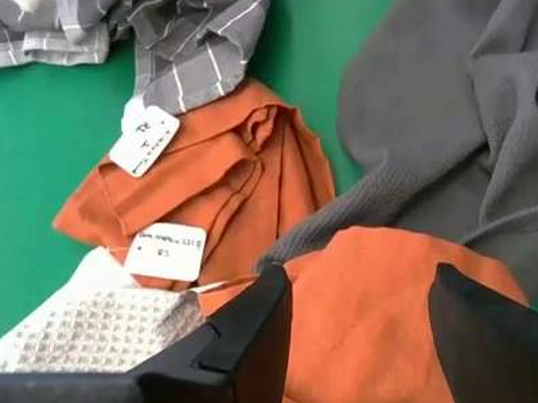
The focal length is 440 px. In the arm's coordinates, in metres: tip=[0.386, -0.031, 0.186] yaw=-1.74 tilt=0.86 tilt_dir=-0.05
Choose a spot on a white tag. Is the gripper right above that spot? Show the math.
White tag: pixel (167, 249)
Going straight down, the gripper lands at: (372, 354)
Error right in the image ≈ -0.131 m
Error up in the image ≈ 0.081 m
Image right, in the arm's axes = (cos(yaw), sin(yaw)) = (cos(-1.74), sin(-1.74)) = (-0.168, -0.986)
Image up, in the arm's axes = (-sin(yaw), cos(yaw)) = (0.986, -0.168)
Move = error right · image right + error up · image up = -0.131 · (-0.168, -0.986) + 0.081 · (0.986, -0.168) = (0.102, 0.116) m
New position = tip + move = (0.386, -0.031) + (0.102, 0.116) = (0.488, 0.085) m
Distance to move = √(0.102² + 0.116²) = 0.154 m
Lined up (within 0.02 m)? 0.154 ≥ 0.02, so no
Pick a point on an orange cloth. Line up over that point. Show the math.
Orange cloth: pixel (236, 182)
Going straight down, the gripper lands at: (372, 354)
Error right in the image ≈ -0.085 m
Error up in the image ≈ 0.125 m
Image right, in the arm's axes = (cos(yaw), sin(yaw)) = (cos(-1.74), sin(-1.74)) = (-0.168, -0.986)
Image up, in the arm's axes = (-sin(yaw), cos(yaw)) = (0.986, -0.168)
Move = error right · image right + error up · image up = -0.085 · (-0.168, -0.986) + 0.125 · (0.986, -0.168) = (0.138, 0.063) m
New position = tip + move = (0.386, -0.031) + (0.138, 0.063) = (0.524, 0.032) m
Distance to move = √(0.138² + 0.063²) = 0.152 m
Already lined up (within 0.02 m)? 0.152 ≥ 0.02, so no
